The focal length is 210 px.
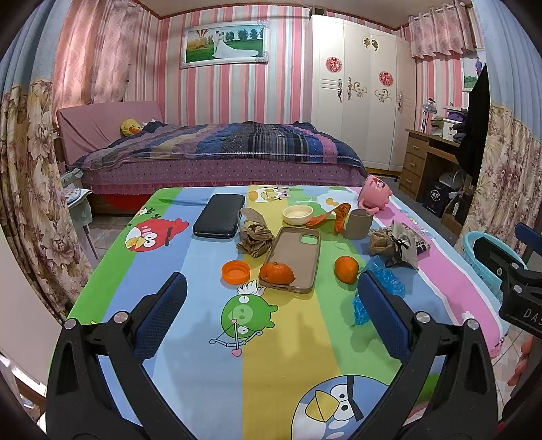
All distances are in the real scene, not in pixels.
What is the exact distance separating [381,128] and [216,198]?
8.843 feet

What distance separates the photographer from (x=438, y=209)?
155.4 cm

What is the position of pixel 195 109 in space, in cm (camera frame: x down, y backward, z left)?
(-160.3, -273.0, 114.2)

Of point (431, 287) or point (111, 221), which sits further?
point (111, 221)

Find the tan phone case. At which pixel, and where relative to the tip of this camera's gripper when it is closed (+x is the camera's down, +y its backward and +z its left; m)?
(294, 259), offset (0.033, -0.188, -0.037)

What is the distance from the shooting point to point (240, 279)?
270 millimetres

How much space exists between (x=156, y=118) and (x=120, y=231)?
2.139 meters

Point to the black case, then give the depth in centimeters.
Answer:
(219, 215), 40.8 centimeters

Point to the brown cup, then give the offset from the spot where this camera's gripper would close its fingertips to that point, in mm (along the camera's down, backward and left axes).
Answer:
[358,223], offset (-21, -219, -156)

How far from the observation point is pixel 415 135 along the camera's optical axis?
1.759 metres

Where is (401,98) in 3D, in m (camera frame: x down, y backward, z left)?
(-1.610, -2.123, -1.796)

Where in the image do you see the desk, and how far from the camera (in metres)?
(190, 345), 0.184 metres

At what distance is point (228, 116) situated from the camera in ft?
9.238

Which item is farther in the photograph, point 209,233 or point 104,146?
point 104,146

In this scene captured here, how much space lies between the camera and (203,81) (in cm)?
252.4

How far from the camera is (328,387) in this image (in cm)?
14.5

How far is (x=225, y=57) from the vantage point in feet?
7.748

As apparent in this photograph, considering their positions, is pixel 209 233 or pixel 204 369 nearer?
pixel 204 369

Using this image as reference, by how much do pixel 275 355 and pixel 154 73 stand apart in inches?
146.12

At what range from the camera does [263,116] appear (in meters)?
2.838

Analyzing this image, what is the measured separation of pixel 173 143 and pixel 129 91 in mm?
1804

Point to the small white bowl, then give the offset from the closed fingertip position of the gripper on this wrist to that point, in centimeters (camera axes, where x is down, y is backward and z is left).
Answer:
[297, 214], offset (-3.8, -29.8, -5.5)
